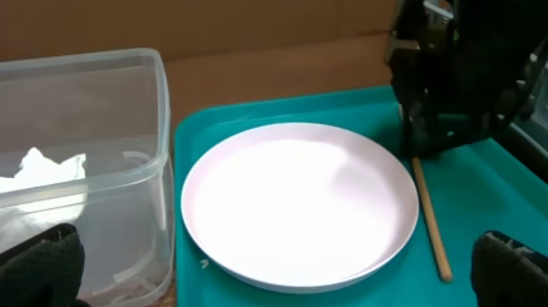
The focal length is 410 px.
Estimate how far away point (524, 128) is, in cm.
36.9
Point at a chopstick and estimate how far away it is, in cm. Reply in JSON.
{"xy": [438, 247], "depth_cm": 29.6}
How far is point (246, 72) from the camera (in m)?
0.569
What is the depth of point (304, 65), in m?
0.585
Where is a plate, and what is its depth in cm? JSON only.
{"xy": [299, 196], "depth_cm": 34.4}
